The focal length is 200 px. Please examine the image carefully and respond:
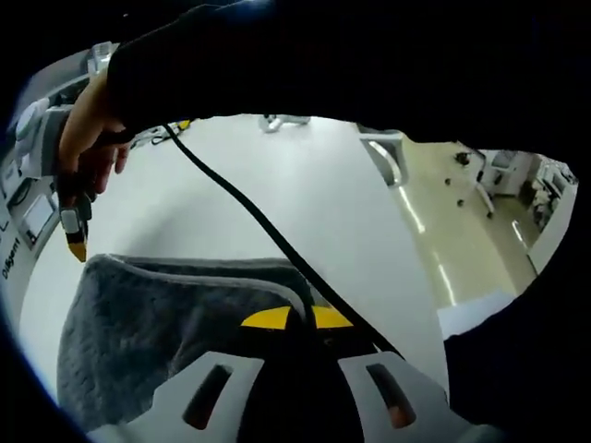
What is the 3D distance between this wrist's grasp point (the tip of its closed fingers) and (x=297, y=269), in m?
0.023

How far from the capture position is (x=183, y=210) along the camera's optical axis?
24.0 centimetres

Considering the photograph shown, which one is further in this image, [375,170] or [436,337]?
[375,170]

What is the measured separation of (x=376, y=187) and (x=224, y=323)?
22.1 cm

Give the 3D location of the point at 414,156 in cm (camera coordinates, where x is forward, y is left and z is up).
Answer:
(209.2, -146.7, 81.7)

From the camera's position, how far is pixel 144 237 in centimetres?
20.7

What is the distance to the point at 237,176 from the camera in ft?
0.948

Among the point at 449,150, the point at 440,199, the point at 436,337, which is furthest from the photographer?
the point at 449,150

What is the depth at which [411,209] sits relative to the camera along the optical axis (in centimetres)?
145.2

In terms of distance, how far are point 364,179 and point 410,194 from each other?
5.385 ft

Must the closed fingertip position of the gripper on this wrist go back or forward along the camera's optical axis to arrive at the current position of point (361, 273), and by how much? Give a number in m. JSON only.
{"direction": "forward", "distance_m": 0.026}

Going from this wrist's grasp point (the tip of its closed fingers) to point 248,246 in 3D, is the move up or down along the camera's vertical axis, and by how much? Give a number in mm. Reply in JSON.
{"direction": "up", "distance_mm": 25}

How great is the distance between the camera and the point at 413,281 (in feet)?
0.449

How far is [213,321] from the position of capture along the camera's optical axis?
0.112 m

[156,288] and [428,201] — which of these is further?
[428,201]

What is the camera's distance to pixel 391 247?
0.540 feet

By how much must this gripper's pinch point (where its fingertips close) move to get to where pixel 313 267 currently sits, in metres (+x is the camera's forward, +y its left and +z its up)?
(0.036, -0.015, 0.012)

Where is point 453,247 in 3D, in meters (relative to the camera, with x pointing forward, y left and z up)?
(1.126, -1.166, -0.205)

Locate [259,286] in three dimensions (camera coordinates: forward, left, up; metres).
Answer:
(0.126, 0.026, -0.045)

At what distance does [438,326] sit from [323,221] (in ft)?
0.481

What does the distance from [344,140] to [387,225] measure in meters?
0.240

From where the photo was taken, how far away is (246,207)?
0.746ft

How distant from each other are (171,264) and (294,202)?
0.152 metres

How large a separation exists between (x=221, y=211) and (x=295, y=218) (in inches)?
3.76

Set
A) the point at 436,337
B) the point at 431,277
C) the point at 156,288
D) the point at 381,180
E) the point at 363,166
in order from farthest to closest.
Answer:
the point at 431,277
the point at 363,166
the point at 381,180
the point at 156,288
the point at 436,337

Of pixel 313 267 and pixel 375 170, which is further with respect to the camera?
pixel 375 170

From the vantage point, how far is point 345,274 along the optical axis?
15.1cm
